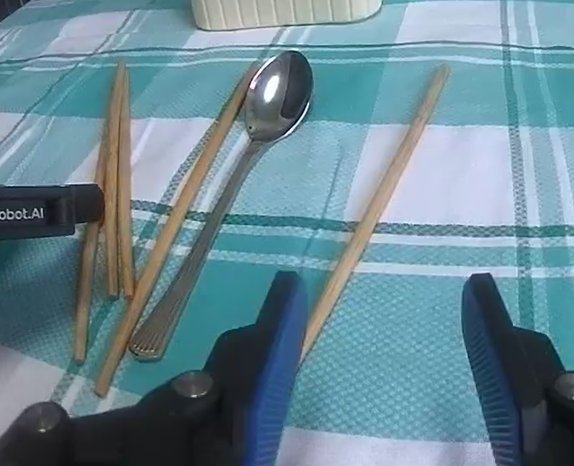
At which pixel can you see a lone chopstick, and how far away, in centimetres?
=> (391, 188), 24.4 centimetres
